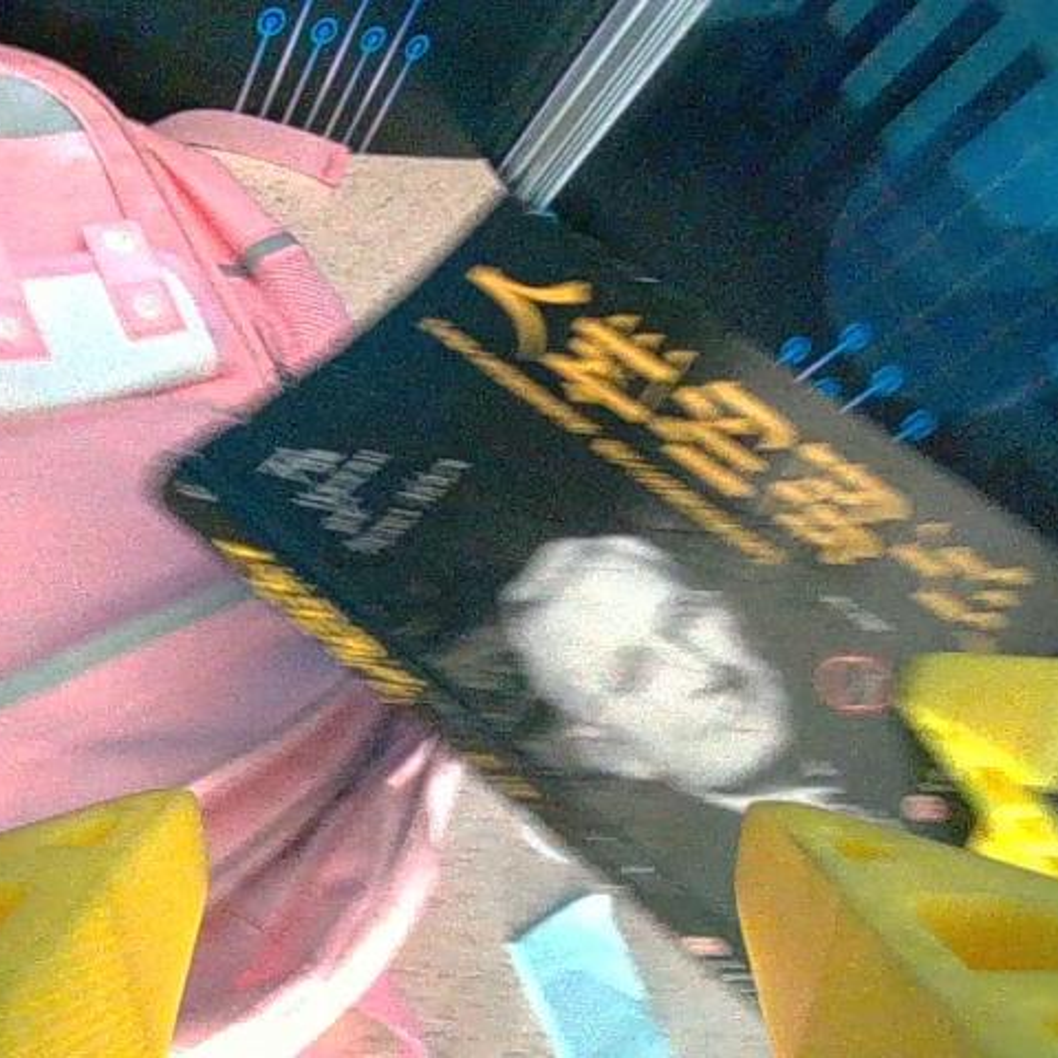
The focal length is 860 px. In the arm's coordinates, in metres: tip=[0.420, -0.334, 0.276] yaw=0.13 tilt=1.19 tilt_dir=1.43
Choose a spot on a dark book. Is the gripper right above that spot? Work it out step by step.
Dark book: at (651, 574)
Where the gripper would land: (94, 1011)
Gap right in the picture ≈ 0.089 m
Gap up in the picture ≈ 0.095 m
Picture right, in the arm's axes = (cos(yaw), sin(yaw)) = (cos(0.13), sin(0.13)) = (0.992, 0.130)
Picture up, in the arm's axes = (-sin(yaw), cos(yaw)) = (-0.130, 0.992)
Move = gap right × picture right + gap up × picture up = 0.089 × (0.992, 0.130) + 0.095 × (-0.130, 0.992) = (0.076, 0.106) m
Target = tip + move = (0.420, -0.334) + (0.076, 0.106) = (0.496, -0.228) m
Distance to move = √(0.076² + 0.106²) = 0.130 m
Lined up (within 0.02 m)? 0.130 ≥ 0.02, so no
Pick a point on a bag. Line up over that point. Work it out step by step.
Bag: at (20, 292)
Where the gripper would land: (94, 1011)
Gap right in the picture ≈ -0.085 m
Gap up in the picture ≈ 0.239 m
Picture right, in the arm's axes = (cos(yaw), sin(yaw)) = (cos(0.13), sin(0.13)) = (0.992, 0.130)
Picture up, in the arm's axes = (-sin(yaw), cos(yaw)) = (-0.130, 0.992)
Move = gap right × picture right + gap up × picture up = -0.085 × (0.992, 0.130) + 0.239 × (-0.130, 0.992) = (-0.115, 0.226) m
Target = tip + move = (0.420, -0.334) + (-0.115, 0.226) = (0.305, -0.108) m
Distance to move = √((-0.115)² + 0.226²) = 0.254 m
Already lined up (within 0.02 m)? 0.254 ≥ 0.02, so no
